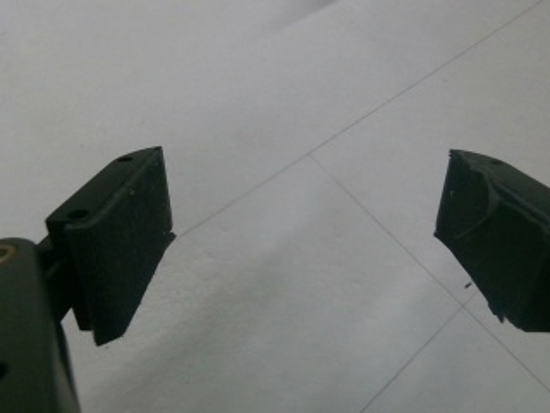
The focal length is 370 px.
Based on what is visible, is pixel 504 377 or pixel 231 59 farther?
pixel 231 59

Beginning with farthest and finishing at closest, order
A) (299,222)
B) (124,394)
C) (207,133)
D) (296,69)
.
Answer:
1. (296,69)
2. (207,133)
3. (299,222)
4. (124,394)

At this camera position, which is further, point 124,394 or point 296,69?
point 296,69

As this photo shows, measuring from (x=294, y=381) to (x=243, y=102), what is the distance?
13.3 centimetres

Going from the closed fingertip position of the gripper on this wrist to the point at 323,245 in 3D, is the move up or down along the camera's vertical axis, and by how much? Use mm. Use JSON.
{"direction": "down", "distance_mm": 21}

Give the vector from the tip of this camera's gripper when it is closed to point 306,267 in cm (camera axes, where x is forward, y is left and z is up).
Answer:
(4.3, -0.7, -2.9)

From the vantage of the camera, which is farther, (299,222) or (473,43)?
(473,43)

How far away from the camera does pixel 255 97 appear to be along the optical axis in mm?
196

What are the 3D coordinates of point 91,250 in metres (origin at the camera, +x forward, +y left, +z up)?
(0.073, 0.036, -0.009)

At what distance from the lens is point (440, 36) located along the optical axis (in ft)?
0.73

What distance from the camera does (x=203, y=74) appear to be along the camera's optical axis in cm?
20.3

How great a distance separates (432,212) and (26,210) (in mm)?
175

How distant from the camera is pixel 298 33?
0.22 meters

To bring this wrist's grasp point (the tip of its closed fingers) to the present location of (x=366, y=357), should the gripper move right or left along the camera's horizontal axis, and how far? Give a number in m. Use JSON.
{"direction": "right", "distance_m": 0.027}

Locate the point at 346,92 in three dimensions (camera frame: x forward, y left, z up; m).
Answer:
(0.199, -0.038, 0.061)

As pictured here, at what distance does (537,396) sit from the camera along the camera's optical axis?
0.13 meters

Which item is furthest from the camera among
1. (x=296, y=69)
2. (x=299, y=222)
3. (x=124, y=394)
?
(x=296, y=69)

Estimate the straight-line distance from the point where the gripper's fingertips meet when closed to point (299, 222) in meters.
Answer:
0.05

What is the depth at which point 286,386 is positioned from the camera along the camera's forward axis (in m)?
0.13

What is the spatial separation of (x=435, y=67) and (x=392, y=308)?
14.3 cm

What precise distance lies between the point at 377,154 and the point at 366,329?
0.08 metres

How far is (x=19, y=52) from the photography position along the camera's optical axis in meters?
0.21

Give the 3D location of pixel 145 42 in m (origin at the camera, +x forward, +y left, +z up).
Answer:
(0.213, 0.074, 0.094)

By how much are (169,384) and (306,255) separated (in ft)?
0.23

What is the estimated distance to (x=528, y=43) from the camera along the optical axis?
222 mm

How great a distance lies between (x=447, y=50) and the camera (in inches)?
8.54

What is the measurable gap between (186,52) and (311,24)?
0.253 ft
